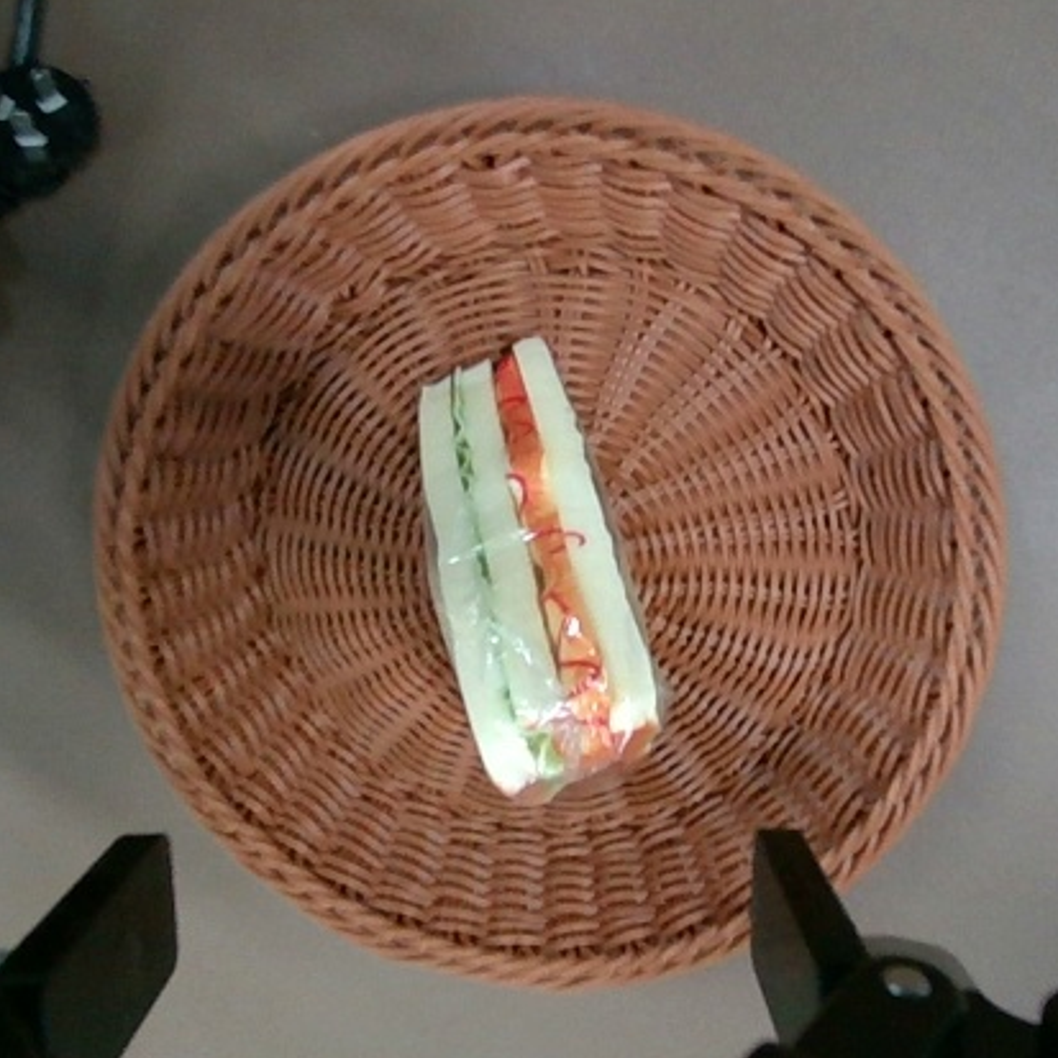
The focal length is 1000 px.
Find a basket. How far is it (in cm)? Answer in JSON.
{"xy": [815, 380], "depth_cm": 34.2}
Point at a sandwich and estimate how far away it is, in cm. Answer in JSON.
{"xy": [536, 567], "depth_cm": 29.8}
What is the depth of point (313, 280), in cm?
32.8
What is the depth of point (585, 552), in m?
0.300
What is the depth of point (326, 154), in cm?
30.2
